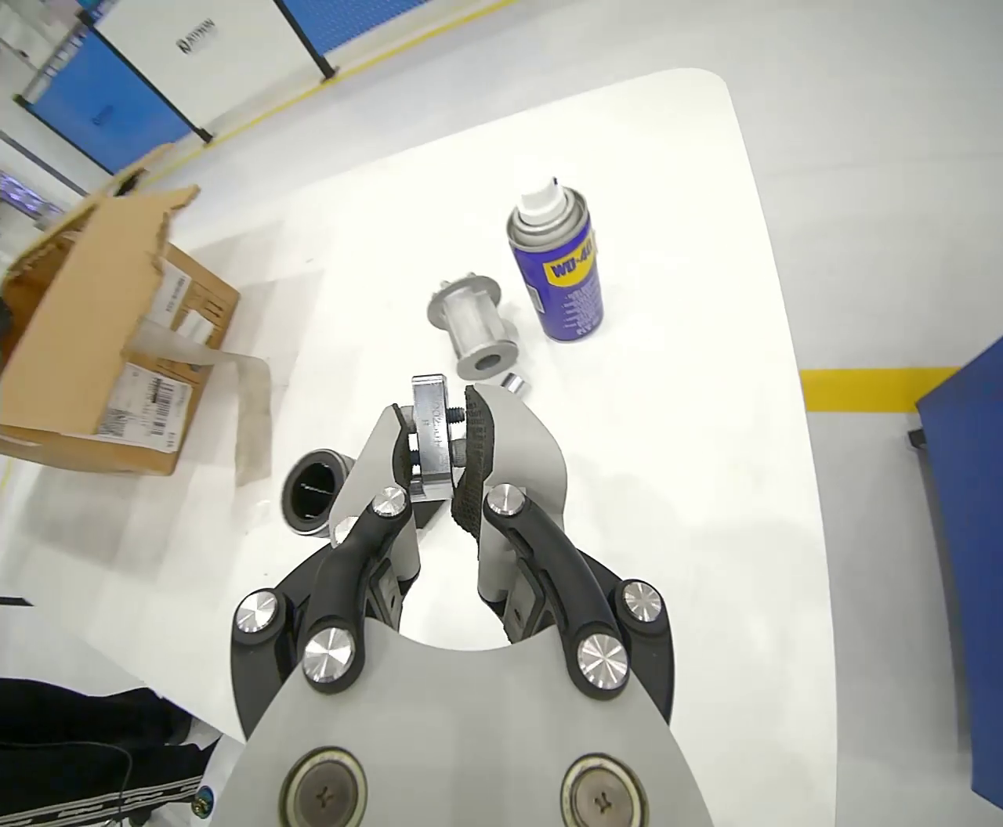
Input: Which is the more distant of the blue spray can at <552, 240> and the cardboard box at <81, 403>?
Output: The cardboard box
